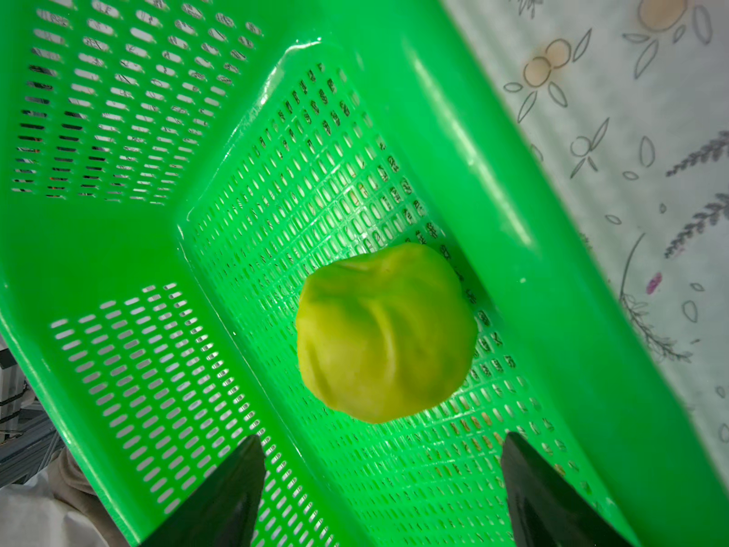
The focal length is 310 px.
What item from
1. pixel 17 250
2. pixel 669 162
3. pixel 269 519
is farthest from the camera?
pixel 269 519

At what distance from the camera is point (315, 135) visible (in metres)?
0.164

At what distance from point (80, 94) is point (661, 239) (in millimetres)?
242

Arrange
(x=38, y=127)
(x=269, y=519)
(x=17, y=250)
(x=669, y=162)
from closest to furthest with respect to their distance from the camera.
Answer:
(x=669, y=162) < (x=38, y=127) < (x=17, y=250) < (x=269, y=519)

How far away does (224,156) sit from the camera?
0.196 m

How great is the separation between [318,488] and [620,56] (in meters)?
0.287

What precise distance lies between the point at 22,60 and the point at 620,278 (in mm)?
241

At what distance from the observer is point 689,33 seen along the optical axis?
94mm

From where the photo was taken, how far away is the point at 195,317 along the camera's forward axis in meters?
0.236

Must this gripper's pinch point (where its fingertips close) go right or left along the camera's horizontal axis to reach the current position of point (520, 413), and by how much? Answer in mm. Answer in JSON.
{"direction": "right", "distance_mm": 74}

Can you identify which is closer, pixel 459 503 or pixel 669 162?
pixel 669 162

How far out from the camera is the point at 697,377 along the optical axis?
11.7 centimetres

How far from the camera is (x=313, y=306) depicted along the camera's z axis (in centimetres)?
11.4

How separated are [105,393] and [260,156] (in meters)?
0.164

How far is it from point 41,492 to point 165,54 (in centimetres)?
89.6

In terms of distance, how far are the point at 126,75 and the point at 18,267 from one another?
0.419 ft

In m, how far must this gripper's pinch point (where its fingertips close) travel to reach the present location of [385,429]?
0.110

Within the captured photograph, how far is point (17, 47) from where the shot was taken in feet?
0.375

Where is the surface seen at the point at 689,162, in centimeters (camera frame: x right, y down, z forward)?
(11.4, -3.6, 10.2)

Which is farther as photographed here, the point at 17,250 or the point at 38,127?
the point at 17,250

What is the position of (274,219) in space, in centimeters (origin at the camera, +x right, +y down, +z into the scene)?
(-5.5, -3.1, 19.2)

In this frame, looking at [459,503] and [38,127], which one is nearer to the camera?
[38,127]

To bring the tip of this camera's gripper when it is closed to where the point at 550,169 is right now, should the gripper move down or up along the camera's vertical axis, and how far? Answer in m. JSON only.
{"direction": "up", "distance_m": 0.091}

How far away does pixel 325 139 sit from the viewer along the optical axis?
16.1 centimetres

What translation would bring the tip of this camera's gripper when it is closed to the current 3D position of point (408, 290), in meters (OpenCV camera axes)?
(0.011, -0.046, 0.015)

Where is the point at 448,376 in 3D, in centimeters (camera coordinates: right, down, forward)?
(3.1, 3.5, 11.0)

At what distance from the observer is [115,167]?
17.5 centimetres
